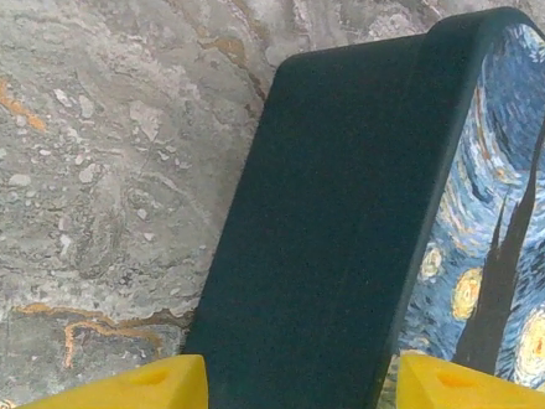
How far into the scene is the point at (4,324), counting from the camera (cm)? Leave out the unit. 12.2
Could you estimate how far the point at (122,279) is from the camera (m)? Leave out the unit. 0.137
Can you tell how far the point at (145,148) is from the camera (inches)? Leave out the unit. 5.3
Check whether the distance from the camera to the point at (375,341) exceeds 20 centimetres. Nope.
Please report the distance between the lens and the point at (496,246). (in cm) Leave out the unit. 10.6
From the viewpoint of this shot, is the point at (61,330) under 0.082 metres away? Nope.
